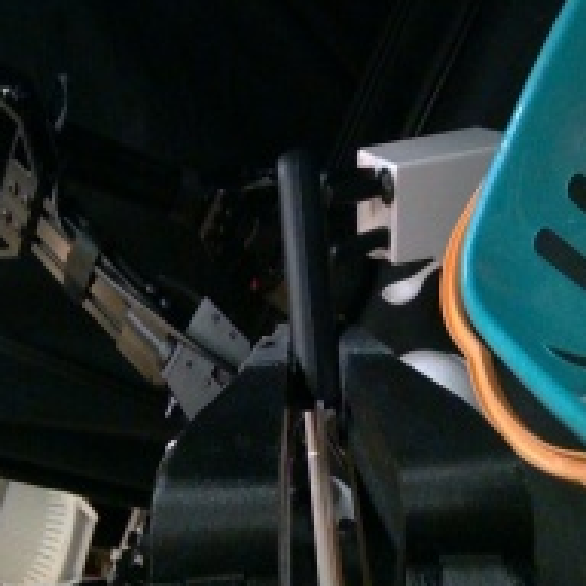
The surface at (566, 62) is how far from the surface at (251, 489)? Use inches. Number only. 12
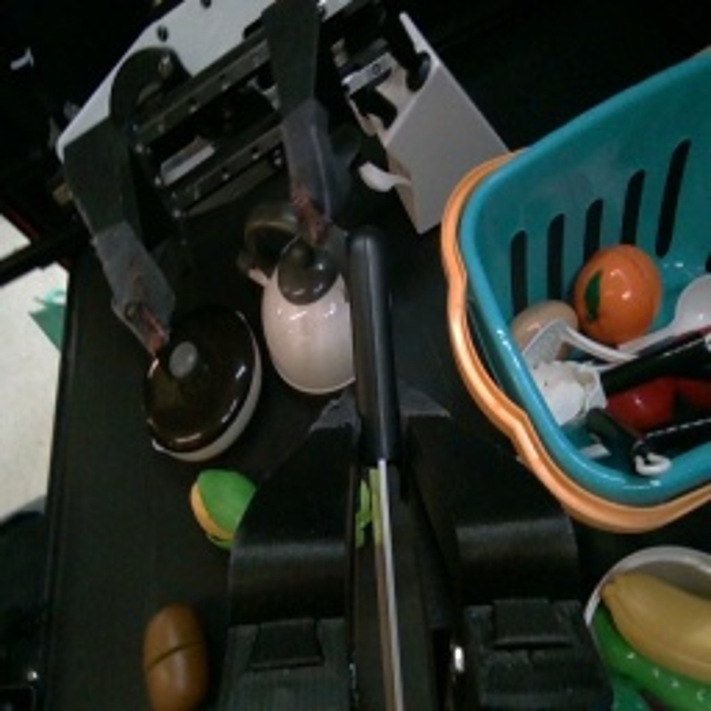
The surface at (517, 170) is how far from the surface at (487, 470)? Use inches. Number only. 9
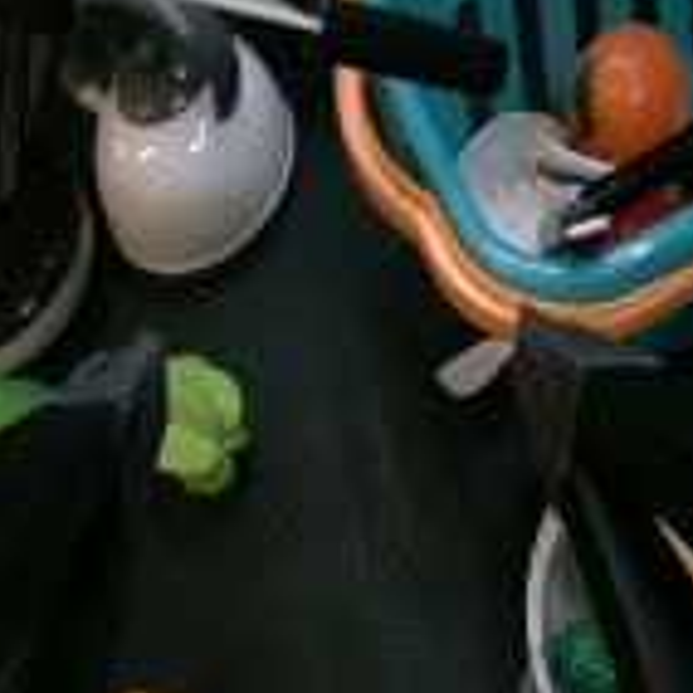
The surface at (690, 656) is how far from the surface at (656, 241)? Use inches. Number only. 6
